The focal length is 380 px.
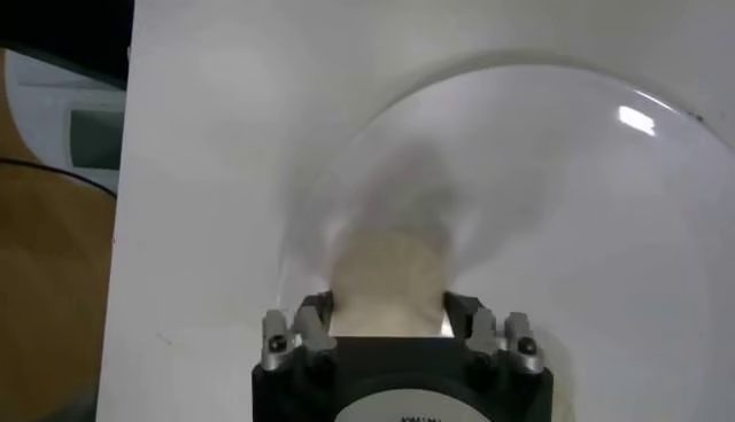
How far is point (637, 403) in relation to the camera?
9.68 inches

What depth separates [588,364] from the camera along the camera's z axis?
0.815 feet

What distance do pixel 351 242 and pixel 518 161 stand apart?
0.12m

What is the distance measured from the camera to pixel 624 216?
24.8 centimetres

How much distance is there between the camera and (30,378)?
41.39 inches

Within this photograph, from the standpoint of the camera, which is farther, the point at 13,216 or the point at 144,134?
the point at 13,216

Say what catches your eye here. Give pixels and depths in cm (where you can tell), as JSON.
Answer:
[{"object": "plate", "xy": [573, 205], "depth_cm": 25.0}, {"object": "baozi", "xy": [388, 275]}]

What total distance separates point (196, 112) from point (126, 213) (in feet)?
0.29

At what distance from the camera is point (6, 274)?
41.42 inches

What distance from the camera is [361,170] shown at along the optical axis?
0.24 meters

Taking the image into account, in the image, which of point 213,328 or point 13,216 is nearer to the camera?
point 213,328

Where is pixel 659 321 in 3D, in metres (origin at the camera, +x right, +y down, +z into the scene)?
(0.187, 0.069, 0.246)

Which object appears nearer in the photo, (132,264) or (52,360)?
(132,264)

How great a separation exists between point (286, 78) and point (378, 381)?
0.22 meters

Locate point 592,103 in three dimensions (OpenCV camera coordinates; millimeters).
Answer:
(139, -70, 238)

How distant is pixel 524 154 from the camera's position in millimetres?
249

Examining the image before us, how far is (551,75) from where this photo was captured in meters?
0.23

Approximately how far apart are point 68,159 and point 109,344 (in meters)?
0.74
